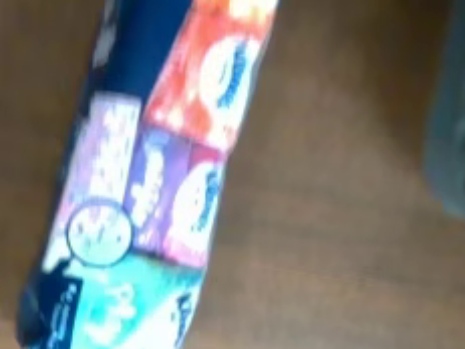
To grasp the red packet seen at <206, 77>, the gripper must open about 3.9 centimeters.
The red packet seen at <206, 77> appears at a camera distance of 27.5 centimeters.
